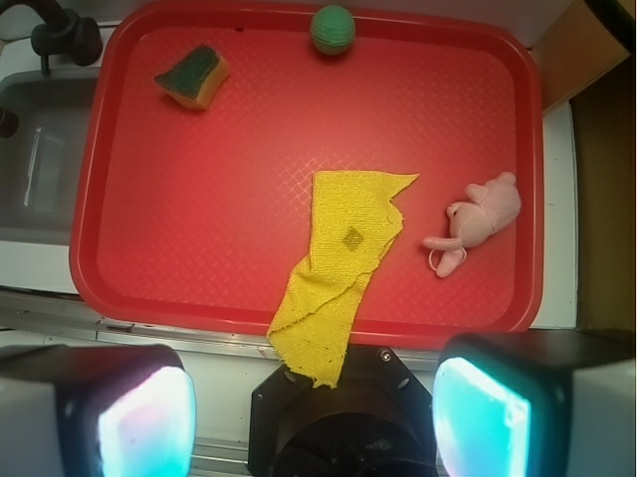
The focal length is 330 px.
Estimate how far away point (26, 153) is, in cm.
30.4
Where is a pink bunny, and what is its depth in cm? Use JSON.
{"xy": [478, 222], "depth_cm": 26.2}
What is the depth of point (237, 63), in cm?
30.7
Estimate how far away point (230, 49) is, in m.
0.308
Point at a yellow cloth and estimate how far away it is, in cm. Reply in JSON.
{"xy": [342, 268], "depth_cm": 27.4}
